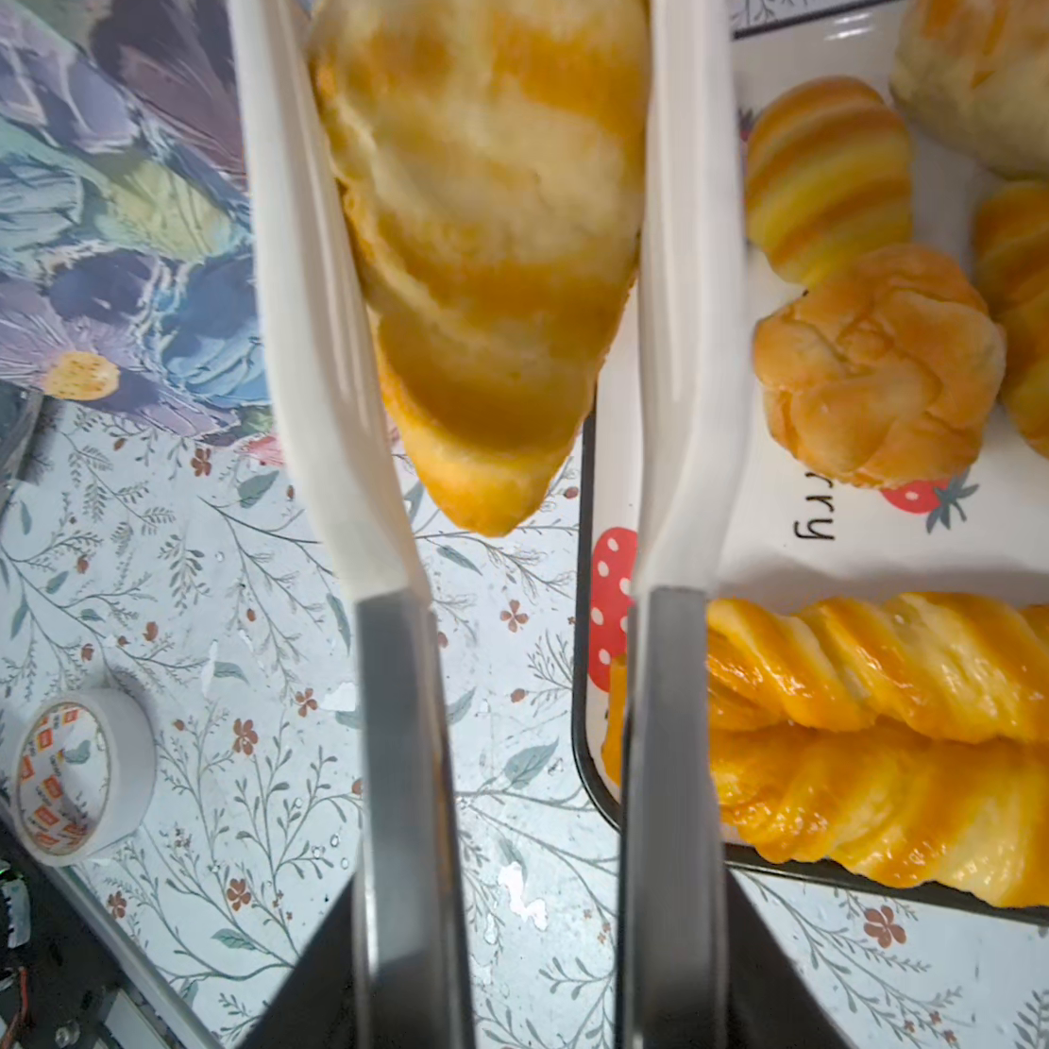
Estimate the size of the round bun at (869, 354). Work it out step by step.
True size ≈ 8.5 cm
Opposite edges: (824, 282), (948, 479)
Size in pixels = √((948 − 824)² + (479 − 282)²) = 233 px
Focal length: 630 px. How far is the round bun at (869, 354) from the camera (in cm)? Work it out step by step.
Distance = focal length × true size / size in pixels = 630 × 8.5 / 233 = 23.0 cm
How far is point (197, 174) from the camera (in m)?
0.183
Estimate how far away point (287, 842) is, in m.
0.344
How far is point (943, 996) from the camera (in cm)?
23.7
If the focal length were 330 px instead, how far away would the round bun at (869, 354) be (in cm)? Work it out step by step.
Distance = focal length × true size / size in pixels = 330 × 8.5 / 233 = 12.0 cm
